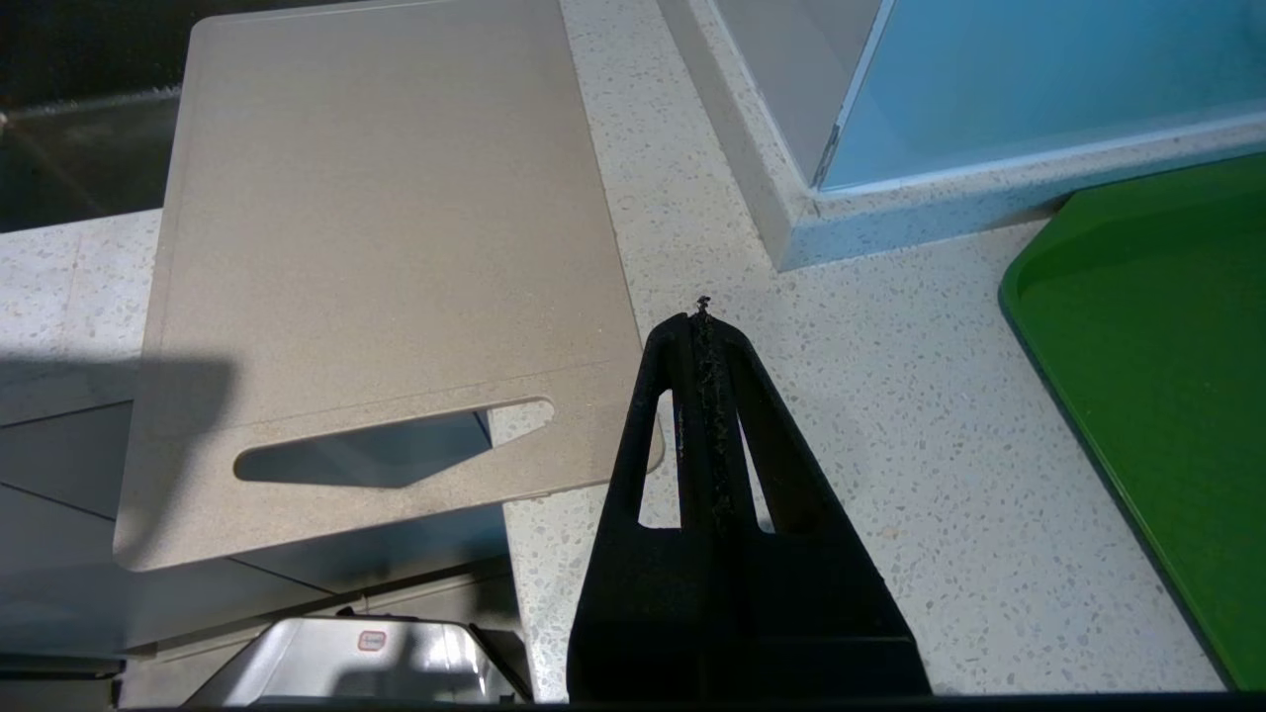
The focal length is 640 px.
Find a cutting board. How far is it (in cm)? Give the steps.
Pixel: (387, 246)
Endpoints: (149, 300), (608, 211)
Size in the image = √((608 - 149)² + (300 - 211)²) = 468 px
Physical size ≈ 24.0 cm
Depth = focal length · physical size / size in the image = 640 · 24.0 / 468 = 32.8 cm
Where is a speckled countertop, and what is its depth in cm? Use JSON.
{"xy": [889, 416], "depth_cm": 31.9}
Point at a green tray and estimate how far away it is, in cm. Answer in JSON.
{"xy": [1167, 376], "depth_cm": 33.7}
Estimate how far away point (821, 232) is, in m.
0.334
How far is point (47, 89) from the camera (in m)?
0.665
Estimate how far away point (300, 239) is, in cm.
34.1
